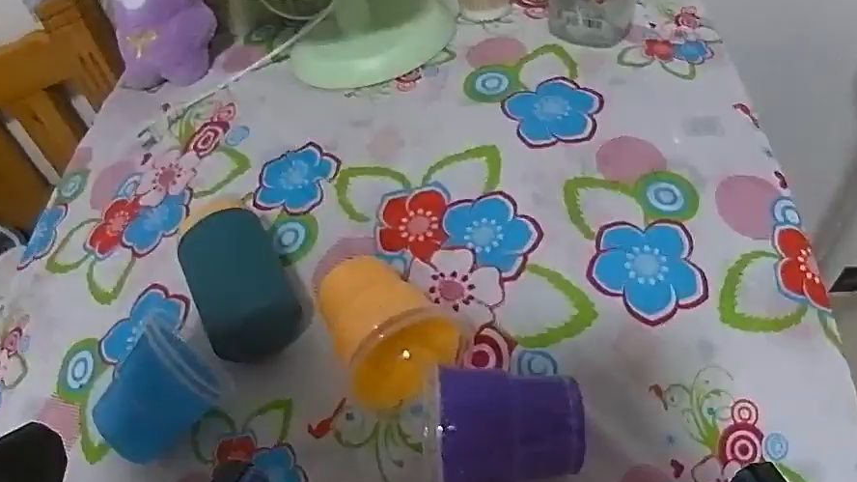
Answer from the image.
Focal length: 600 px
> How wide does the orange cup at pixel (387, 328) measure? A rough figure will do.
0.06 meters
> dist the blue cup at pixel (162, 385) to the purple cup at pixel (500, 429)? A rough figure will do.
0.20 meters
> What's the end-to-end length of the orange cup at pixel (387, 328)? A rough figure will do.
0.09 meters
